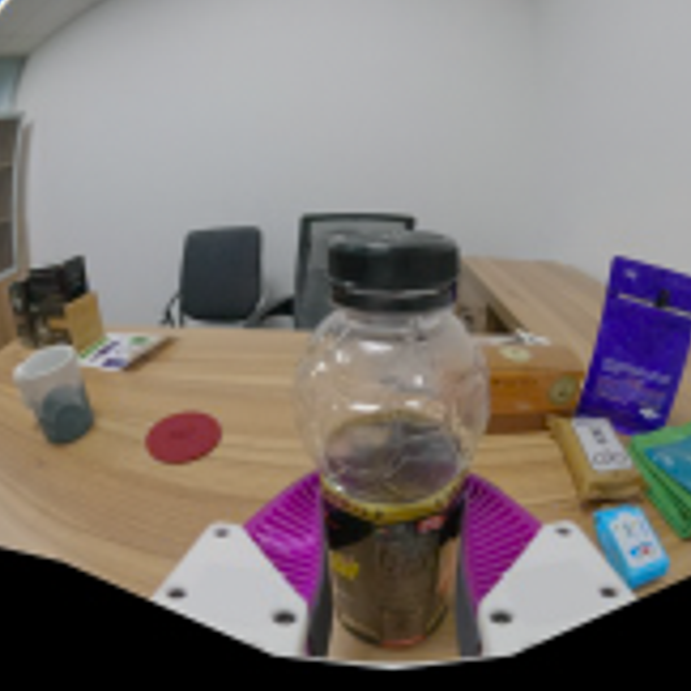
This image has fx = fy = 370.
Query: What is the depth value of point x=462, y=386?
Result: 0.093m
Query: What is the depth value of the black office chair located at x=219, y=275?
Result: 1.480m
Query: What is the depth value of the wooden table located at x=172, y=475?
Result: 0.319m
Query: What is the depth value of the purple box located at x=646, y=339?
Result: 0.312m
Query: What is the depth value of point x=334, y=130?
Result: 1.476m
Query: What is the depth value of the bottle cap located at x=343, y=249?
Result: 0.090m
